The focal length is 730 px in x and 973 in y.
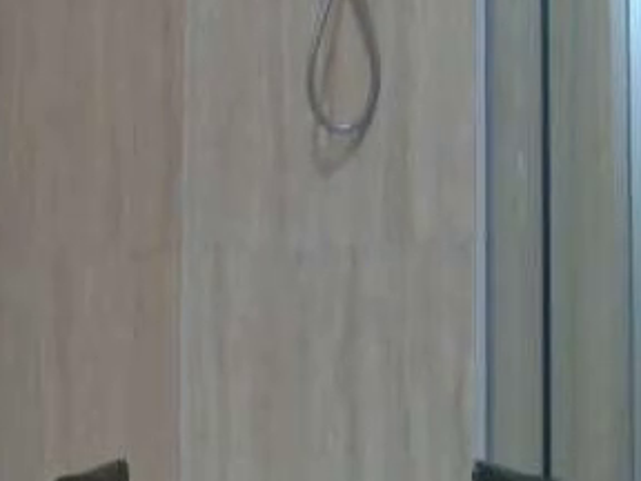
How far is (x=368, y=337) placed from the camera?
1.195 meters

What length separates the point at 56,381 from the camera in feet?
3.794

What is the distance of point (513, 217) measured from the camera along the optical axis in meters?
0.681

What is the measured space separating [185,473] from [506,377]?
84.3 cm

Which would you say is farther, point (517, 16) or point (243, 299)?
point (243, 299)

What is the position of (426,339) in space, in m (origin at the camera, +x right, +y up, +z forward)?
(0.165, -0.116, 1.145)

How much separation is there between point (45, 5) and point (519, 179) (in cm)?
85.4

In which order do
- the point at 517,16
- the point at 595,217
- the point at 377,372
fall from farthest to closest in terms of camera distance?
the point at 377,372, the point at 595,217, the point at 517,16

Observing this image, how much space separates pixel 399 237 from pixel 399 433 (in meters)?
0.236

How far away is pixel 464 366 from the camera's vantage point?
110.9 cm

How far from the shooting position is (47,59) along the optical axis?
117.2cm

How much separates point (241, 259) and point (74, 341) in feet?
1.055

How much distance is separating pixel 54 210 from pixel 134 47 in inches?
11.68

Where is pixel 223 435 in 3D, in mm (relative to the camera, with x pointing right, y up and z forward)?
(-180, -269, 1315)

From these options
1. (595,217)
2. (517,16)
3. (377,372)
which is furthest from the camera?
(377,372)

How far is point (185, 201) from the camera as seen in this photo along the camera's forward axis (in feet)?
4.606

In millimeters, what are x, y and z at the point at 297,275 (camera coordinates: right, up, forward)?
(-43, -44, 1269)

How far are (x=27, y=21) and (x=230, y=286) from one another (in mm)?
496

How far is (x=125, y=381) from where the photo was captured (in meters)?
1.274

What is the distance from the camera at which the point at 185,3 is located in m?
1.438

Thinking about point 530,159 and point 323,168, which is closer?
point 530,159

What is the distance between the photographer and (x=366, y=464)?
3.860ft

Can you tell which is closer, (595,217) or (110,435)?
(595,217)
